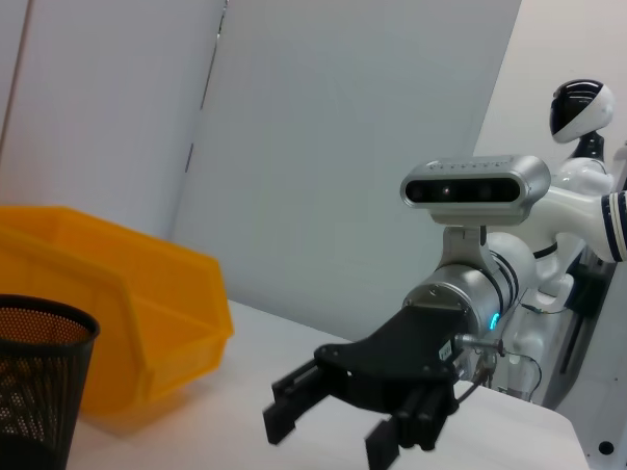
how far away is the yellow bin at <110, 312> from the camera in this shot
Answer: 46.8 centimetres or so.
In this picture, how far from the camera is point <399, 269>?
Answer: That's 91.7 centimetres.
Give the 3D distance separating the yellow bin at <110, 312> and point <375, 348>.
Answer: The distance is about 19.9 centimetres.
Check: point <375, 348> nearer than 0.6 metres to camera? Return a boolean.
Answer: True
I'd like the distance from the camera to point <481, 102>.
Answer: About 87.5 centimetres from the camera.
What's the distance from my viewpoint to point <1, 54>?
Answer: Maybe 53.2 centimetres.
